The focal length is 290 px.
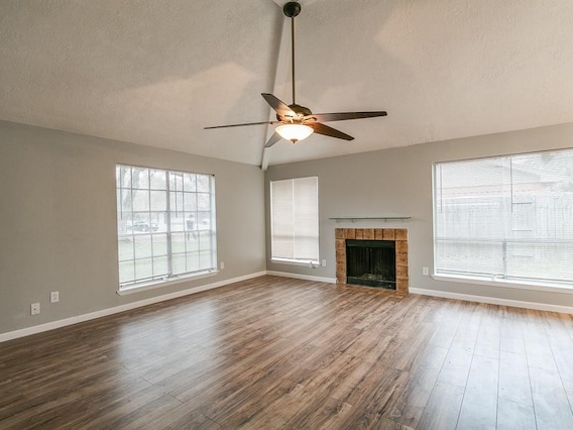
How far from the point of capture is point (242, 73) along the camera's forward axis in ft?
12.2

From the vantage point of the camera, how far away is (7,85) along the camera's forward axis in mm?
2927

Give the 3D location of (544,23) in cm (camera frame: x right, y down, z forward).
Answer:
(240, -178, 272)

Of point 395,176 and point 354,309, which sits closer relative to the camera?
point 354,309

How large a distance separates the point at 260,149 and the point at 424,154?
298 cm

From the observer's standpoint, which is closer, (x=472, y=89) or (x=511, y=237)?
(x=472, y=89)

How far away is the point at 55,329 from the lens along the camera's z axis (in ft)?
11.6

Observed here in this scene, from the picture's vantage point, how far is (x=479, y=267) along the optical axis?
4417 millimetres

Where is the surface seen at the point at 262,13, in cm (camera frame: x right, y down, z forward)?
(-25, -212, 306)

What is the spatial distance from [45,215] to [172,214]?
67.6 inches

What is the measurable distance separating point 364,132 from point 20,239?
4.86 metres

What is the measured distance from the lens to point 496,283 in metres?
4.19

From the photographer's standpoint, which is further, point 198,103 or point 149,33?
point 198,103

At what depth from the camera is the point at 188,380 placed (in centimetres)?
238

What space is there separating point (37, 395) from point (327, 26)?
423cm

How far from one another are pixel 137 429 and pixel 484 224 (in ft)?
15.8

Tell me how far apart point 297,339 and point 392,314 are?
1.50 metres

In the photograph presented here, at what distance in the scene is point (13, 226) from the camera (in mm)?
3284

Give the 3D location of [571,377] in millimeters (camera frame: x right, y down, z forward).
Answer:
(2300, 1307, 2350)

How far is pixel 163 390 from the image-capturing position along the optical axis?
7.36ft

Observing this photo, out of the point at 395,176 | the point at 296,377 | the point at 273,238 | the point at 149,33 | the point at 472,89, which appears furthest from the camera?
the point at 273,238

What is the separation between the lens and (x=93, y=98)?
3371 millimetres

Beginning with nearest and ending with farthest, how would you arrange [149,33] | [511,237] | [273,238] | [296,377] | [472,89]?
1. [296,377]
2. [149,33]
3. [472,89]
4. [511,237]
5. [273,238]
